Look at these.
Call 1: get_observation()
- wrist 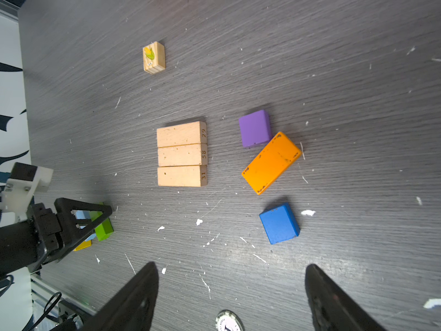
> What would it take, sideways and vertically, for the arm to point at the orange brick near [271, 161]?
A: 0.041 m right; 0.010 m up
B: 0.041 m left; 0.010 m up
A
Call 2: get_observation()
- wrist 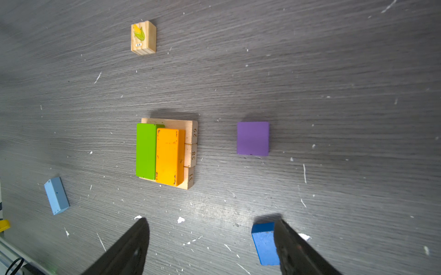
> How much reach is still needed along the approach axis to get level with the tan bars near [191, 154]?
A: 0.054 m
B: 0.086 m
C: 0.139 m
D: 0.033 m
B
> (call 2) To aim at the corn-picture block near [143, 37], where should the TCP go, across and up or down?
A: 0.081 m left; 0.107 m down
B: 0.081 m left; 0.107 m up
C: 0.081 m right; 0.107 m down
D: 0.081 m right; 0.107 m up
B
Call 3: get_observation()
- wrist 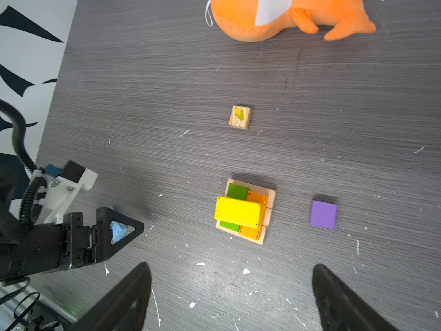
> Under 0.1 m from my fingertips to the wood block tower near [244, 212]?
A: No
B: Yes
A
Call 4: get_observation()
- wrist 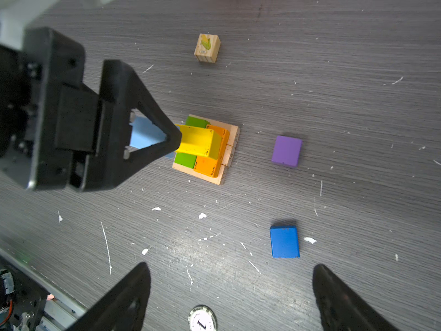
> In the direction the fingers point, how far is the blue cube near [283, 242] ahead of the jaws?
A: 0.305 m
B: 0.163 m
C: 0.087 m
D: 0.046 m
C
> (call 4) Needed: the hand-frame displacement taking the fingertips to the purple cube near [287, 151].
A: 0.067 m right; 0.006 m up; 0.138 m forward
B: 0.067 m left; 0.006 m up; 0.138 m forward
A
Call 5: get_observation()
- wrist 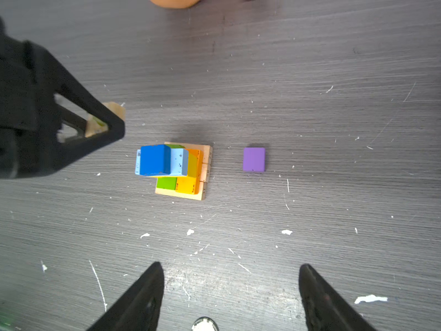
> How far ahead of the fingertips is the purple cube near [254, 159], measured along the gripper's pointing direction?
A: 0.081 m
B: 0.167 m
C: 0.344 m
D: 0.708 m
B
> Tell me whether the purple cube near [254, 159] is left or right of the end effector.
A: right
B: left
A
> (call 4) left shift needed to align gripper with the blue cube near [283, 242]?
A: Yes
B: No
B
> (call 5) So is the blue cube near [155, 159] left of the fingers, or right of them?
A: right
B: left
B
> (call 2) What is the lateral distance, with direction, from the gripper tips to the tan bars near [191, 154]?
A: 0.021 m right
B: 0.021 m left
B
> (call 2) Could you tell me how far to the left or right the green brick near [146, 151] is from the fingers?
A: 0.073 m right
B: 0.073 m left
B
